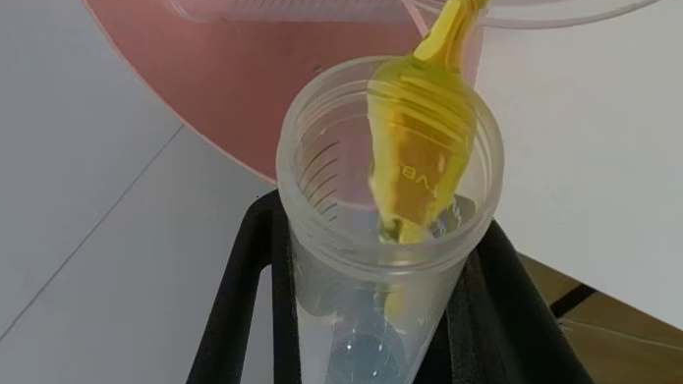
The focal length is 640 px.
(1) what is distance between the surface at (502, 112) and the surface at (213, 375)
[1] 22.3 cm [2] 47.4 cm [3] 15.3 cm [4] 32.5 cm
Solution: 1
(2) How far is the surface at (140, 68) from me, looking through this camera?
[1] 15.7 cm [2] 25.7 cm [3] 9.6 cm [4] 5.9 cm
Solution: 2
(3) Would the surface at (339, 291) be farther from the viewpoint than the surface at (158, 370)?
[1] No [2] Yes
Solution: 1
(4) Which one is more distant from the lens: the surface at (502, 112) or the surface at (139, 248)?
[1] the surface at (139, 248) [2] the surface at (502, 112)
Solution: 1
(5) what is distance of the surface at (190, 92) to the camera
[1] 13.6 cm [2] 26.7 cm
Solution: 2
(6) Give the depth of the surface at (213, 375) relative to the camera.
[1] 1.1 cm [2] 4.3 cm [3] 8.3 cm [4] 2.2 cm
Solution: 3
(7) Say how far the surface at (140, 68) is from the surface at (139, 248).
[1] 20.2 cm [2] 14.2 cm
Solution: 1
